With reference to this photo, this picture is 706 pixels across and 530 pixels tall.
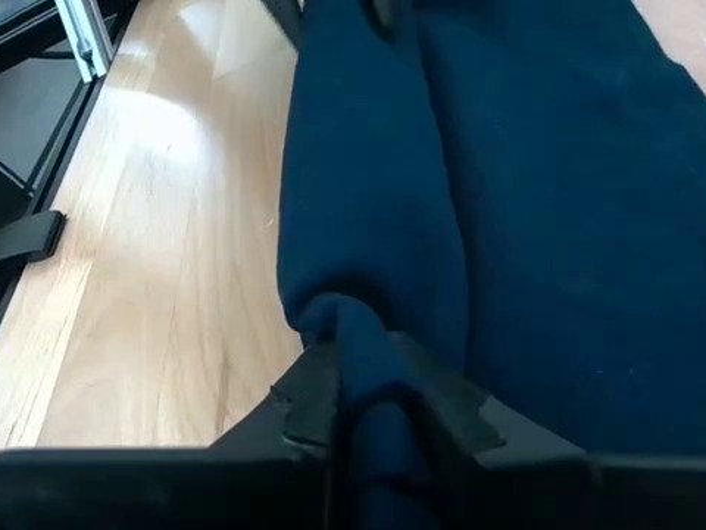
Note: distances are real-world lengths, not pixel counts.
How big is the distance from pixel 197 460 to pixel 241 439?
0.084 ft

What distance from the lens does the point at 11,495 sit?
0.03 m

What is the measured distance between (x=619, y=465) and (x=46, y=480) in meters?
0.04

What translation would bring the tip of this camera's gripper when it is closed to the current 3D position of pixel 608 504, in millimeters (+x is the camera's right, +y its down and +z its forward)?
(16, -1, -72)

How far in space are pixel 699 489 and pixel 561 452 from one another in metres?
0.02

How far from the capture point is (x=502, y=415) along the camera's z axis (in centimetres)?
6.8

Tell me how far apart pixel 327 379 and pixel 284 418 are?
0.58 inches

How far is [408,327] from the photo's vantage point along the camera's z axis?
11.4 centimetres

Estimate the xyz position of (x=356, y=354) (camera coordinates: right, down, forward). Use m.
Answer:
(0.001, 0.017, 0.093)

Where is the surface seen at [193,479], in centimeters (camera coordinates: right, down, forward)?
(-1.2, 1.6, 3.4)

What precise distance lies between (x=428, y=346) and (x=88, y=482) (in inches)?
3.53

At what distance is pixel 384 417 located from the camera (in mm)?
83

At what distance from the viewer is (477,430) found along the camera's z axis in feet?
0.21

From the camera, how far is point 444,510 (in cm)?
7.0

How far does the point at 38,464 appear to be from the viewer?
3.3cm

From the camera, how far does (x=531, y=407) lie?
0.11 meters

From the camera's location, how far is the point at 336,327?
104 mm

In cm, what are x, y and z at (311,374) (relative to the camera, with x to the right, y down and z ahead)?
(-0.7, 1.8, 8.0)
